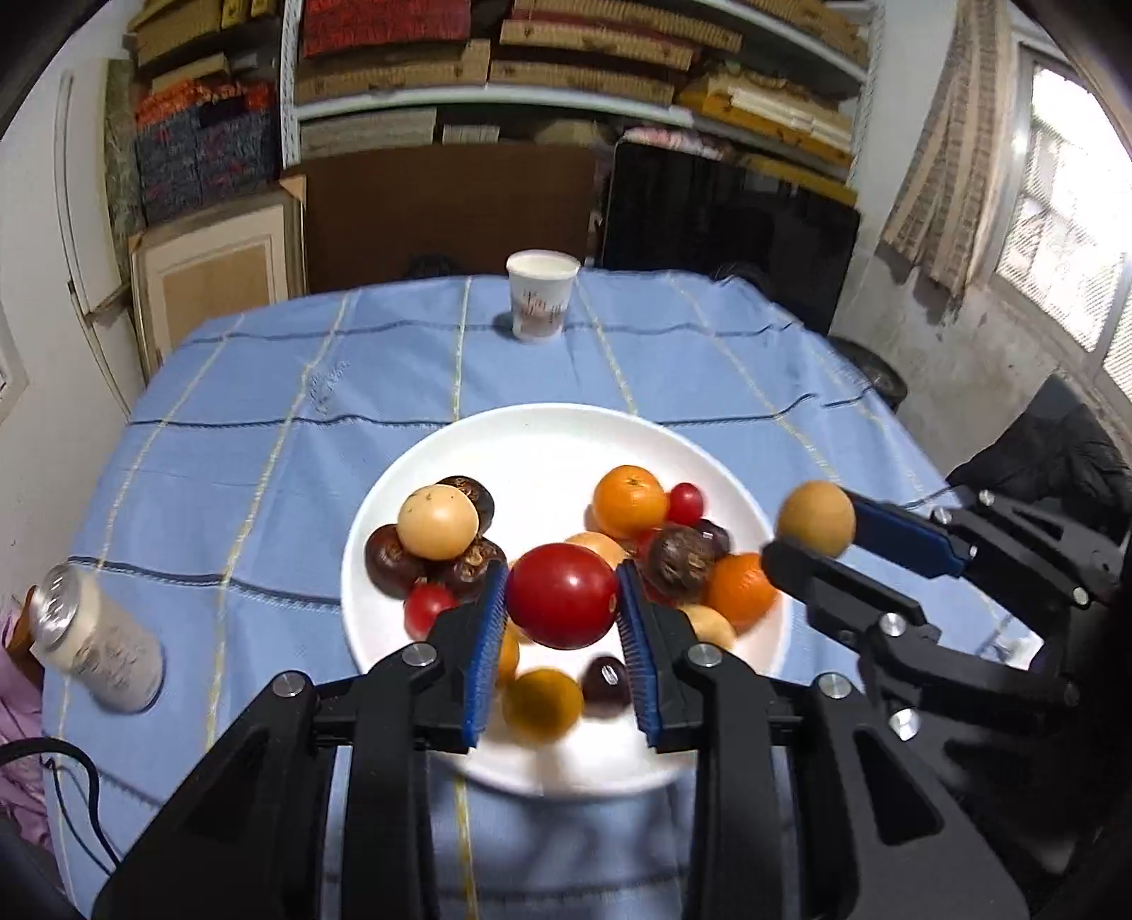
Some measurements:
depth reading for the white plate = 12.3in
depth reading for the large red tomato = 4.1in
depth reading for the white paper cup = 15.8in
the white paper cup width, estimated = 2.4in
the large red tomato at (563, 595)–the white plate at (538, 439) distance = 8.5in
